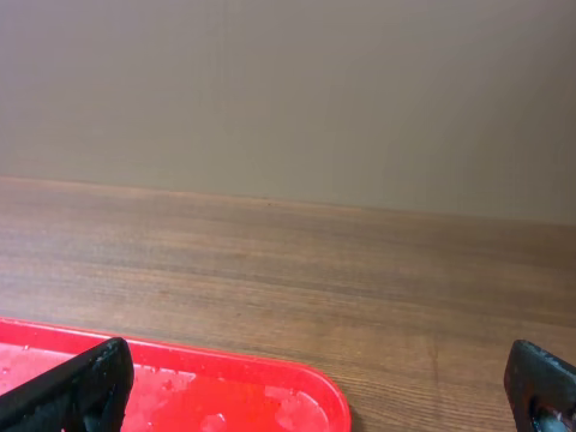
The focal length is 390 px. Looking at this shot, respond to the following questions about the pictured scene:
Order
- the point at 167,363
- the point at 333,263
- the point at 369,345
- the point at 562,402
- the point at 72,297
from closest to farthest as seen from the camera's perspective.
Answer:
1. the point at 562,402
2. the point at 167,363
3. the point at 369,345
4. the point at 72,297
5. the point at 333,263

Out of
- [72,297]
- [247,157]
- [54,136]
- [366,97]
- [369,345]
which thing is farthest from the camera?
[54,136]

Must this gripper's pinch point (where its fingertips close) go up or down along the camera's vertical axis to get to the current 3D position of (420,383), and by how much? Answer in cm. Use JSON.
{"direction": "down", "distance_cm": 10.2}

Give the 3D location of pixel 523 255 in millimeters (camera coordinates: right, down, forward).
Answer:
(309, 51, 484)

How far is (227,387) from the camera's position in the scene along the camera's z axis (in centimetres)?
30.6

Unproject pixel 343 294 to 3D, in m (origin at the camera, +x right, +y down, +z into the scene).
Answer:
(0.060, 0.084, 0.415)

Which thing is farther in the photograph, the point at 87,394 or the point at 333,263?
the point at 333,263

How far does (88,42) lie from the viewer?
59.8 cm

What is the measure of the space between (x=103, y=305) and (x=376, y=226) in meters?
0.356

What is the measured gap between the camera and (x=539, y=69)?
1.598 ft

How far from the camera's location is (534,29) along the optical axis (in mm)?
470

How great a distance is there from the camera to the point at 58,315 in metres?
0.391

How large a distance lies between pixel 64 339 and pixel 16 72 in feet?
1.664

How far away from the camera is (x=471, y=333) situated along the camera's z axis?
35.9 centimetres

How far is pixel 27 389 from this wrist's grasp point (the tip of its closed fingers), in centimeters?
5.8

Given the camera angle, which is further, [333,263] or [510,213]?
[510,213]

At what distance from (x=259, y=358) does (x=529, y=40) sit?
50.5cm

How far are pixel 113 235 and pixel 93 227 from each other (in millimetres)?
43

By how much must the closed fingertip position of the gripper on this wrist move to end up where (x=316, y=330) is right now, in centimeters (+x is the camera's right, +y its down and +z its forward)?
(2.0, 7.3, 27.2)

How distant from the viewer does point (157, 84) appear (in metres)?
0.605

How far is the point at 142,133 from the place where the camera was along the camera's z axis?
644 mm

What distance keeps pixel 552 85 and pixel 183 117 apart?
1.747 ft

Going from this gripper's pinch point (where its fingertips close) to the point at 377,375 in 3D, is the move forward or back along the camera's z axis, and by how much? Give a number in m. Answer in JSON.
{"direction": "forward", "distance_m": 0.223}

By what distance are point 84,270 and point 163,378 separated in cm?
20.7

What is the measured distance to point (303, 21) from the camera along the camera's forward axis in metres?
0.524

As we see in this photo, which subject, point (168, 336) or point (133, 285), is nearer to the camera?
point (168, 336)

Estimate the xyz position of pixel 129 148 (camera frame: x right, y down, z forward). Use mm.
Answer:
(-260, -111, 661)
